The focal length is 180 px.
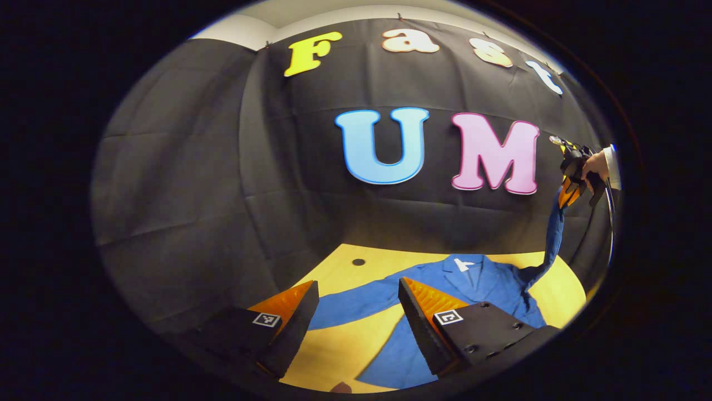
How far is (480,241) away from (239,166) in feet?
3.408

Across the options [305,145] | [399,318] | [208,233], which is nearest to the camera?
[399,318]

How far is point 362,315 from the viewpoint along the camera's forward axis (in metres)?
0.367

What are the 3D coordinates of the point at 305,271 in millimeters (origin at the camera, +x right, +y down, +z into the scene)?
(-266, 402, 861)

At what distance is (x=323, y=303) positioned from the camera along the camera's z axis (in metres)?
0.421

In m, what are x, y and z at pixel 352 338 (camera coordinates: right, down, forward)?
(-0.006, 0.342, 0.293)

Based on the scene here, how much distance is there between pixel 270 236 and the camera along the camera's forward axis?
28.44 inches

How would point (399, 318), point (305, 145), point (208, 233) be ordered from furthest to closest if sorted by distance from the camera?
point (305, 145)
point (208, 233)
point (399, 318)

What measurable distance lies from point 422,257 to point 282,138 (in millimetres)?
813

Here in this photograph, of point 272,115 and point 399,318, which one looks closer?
point 399,318

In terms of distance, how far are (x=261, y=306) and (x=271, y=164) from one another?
744 millimetres

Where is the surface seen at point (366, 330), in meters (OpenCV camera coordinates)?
(0.026, 0.331, 0.316)

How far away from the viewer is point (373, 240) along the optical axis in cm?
73.9

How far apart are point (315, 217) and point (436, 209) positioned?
1.682 feet

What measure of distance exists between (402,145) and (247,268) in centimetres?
82.4

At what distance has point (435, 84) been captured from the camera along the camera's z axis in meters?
0.430

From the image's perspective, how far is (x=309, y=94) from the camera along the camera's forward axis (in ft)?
1.905

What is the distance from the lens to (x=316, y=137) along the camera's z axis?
0.646 metres

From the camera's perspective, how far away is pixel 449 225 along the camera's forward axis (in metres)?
0.598

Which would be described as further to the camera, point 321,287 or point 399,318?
point 321,287

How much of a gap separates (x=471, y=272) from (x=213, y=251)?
954 mm

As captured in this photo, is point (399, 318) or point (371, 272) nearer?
point (399, 318)

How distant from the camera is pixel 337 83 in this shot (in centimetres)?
53.3
